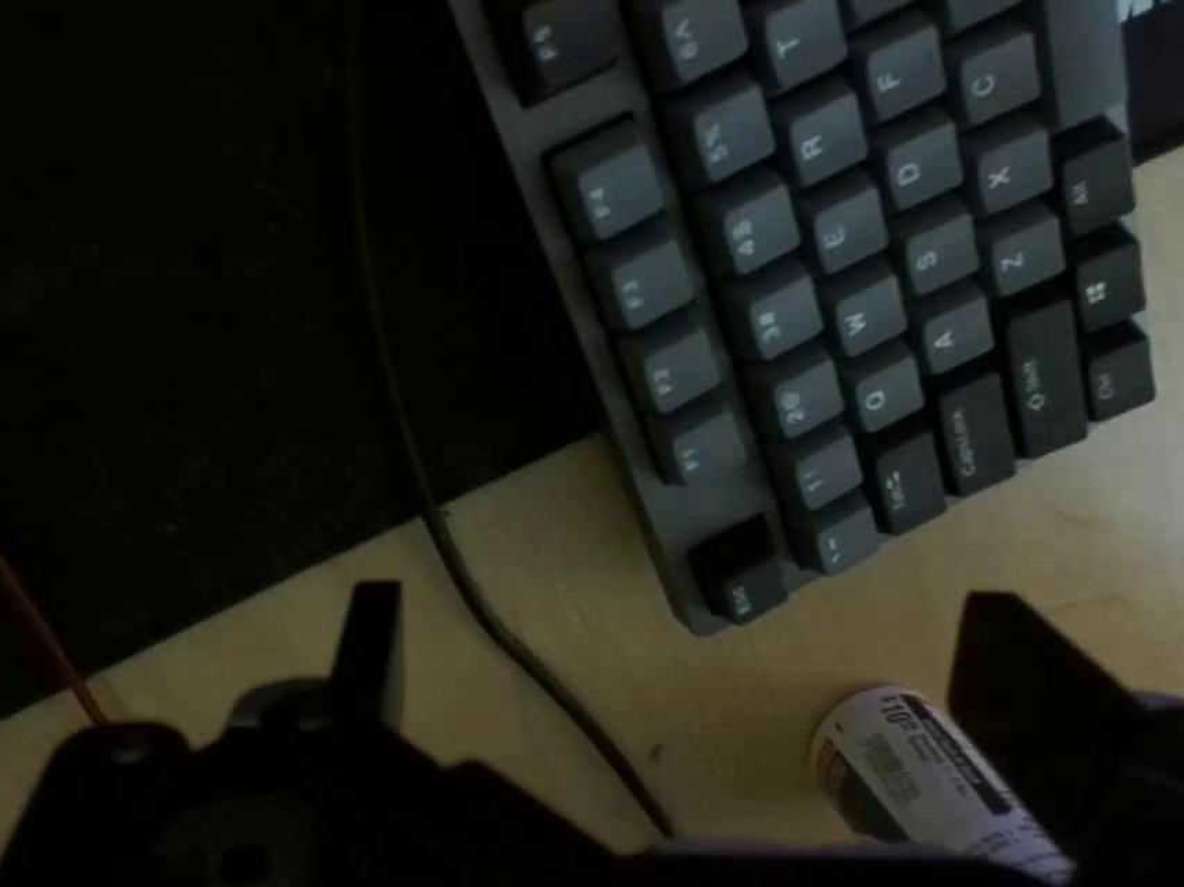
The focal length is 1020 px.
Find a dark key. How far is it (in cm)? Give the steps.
Position in the image: (743, 213)
Edges: (700, 244), (790, 203)
Size in pixels = √((790 − 700)² + (244 − 203)²) = 99 px
Real size ≈ 1.8 cm
Distance from the camera = focal length × real size / size in pixels = 1020 × 1.8 / 99 = 18.5 cm
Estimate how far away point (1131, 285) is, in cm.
22.3
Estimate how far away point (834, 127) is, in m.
0.19
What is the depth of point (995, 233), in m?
0.21
